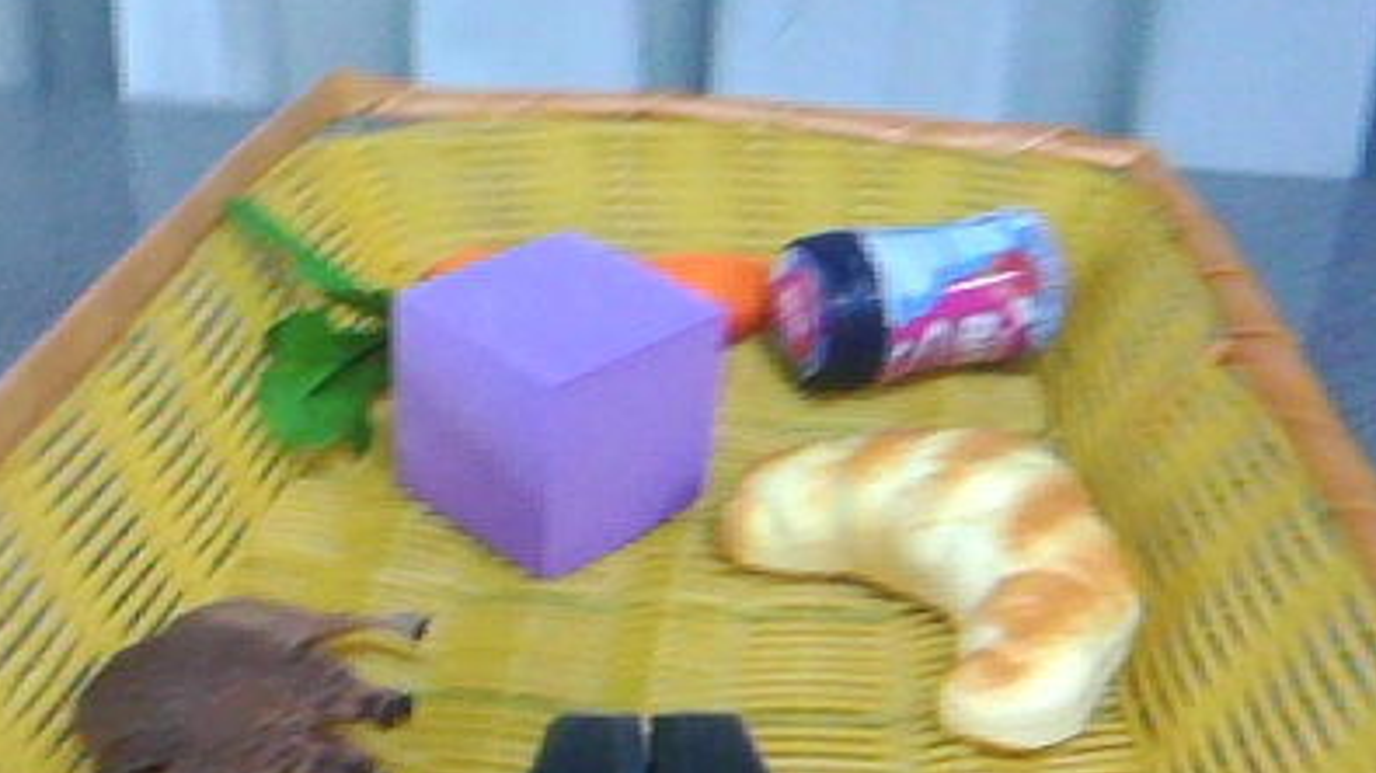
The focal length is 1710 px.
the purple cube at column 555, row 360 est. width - 8.2 cm
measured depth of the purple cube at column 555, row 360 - 40.3 cm
